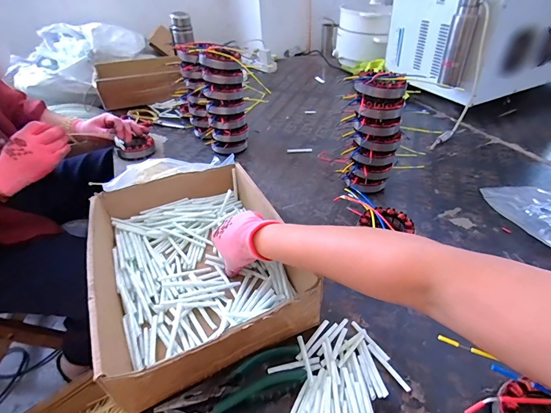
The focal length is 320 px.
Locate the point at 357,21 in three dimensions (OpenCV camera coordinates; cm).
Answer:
(30.7, -69.2, 115.8)

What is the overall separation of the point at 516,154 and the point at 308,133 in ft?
1.70

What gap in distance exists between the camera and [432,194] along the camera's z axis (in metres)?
0.64

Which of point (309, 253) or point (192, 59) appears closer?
point (309, 253)

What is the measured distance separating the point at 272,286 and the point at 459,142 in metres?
0.64

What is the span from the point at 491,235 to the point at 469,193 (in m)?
0.12

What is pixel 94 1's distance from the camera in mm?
1461

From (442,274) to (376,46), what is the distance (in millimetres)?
1147

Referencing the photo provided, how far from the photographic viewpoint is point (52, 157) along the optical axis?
63.4cm

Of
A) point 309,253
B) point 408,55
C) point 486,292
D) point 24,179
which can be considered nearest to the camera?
point 486,292

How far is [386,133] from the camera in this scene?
0.56m

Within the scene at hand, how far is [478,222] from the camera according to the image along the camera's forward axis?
1.845ft

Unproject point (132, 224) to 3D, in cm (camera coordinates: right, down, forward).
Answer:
(-23.5, 2.9, 54.6)

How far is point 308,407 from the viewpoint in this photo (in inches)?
13.38

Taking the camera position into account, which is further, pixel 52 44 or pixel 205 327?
pixel 52 44

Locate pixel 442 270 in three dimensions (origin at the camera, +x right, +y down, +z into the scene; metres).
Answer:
(0.132, 0.051, 0.243)

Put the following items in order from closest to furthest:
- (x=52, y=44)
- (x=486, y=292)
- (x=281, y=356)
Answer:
(x=486, y=292)
(x=281, y=356)
(x=52, y=44)

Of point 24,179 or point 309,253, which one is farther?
point 24,179

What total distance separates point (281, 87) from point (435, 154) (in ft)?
2.03

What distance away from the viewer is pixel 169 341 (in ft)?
1.34

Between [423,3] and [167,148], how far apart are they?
2.709 feet

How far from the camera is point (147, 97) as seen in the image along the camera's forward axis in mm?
1016

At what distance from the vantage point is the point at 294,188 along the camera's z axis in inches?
26.42
